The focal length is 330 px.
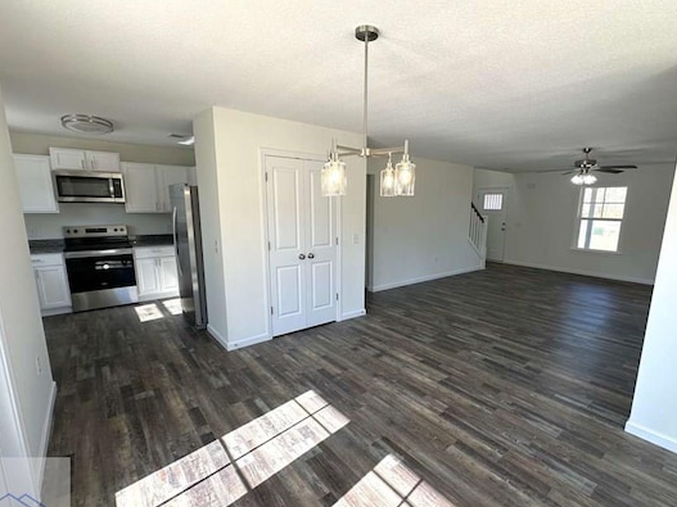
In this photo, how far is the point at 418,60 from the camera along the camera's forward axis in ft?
6.81

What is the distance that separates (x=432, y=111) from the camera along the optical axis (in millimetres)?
3162

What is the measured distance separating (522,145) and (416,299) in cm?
288

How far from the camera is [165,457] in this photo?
6.99 feet

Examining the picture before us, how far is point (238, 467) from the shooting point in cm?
203

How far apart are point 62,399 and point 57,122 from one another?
3.19 metres

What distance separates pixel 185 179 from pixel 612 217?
28.7 ft

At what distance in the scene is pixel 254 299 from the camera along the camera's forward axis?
3.77 meters

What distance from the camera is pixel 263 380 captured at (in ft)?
9.90

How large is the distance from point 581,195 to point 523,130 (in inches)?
194

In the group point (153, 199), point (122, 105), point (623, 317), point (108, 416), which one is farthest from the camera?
point (153, 199)

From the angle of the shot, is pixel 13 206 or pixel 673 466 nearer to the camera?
pixel 673 466

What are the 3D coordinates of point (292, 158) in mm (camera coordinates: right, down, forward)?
(-493, -1060, 3785)

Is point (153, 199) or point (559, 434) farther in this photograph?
point (153, 199)

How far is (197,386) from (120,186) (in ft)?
12.0

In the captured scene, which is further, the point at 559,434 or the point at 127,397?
the point at 127,397

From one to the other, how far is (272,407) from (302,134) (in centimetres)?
285

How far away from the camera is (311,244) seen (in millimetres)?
4088

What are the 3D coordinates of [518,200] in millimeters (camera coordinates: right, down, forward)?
(4856, -1396, 8431)

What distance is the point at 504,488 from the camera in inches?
69.7

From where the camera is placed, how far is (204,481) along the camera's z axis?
193 centimetres

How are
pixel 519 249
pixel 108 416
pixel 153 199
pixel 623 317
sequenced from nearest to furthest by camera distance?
pixel 108 416 < pixel 623 317 < pixel 153 199 < pixel 519 249

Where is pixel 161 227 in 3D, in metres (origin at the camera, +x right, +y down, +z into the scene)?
(-3.03, -0.43, 5.99)
